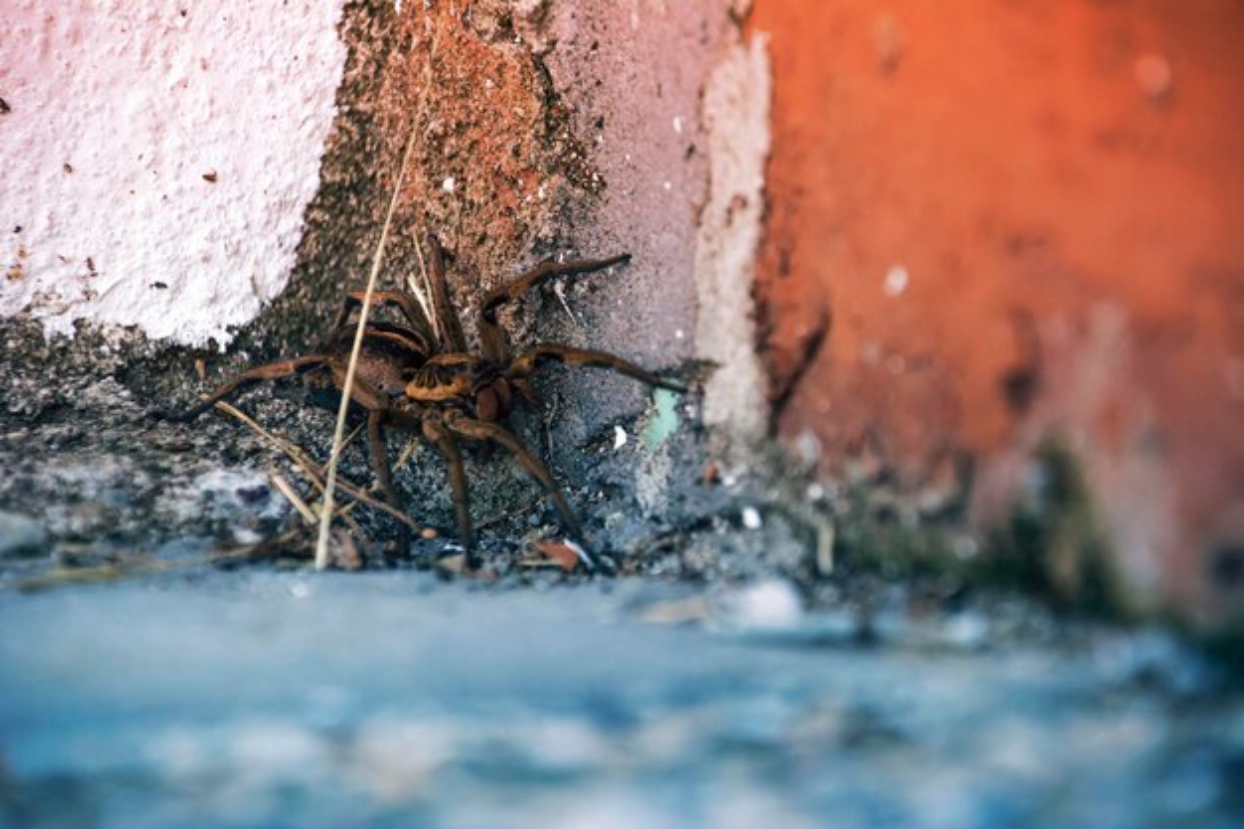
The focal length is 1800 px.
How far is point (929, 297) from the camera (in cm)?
18.6
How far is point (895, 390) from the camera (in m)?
0.190
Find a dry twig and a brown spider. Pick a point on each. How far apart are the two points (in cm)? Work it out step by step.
Dry twig: pixel (352, 368), depth ≈ 23.7 cm
Brown spider: pixel (444, 378), depth ≈ 24.7 cm
Offset in the image plane ≈ 1.1 cm
Depth offset = 24.7 − 23.7 = 1.0 cm
Total distance = √(offset in the image plane² + depth offset²) = √(1.1² + 1.0²) = 1.5 cm
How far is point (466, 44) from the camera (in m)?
0.250
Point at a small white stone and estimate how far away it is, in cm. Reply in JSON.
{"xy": [764, 607], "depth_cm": 18.8}
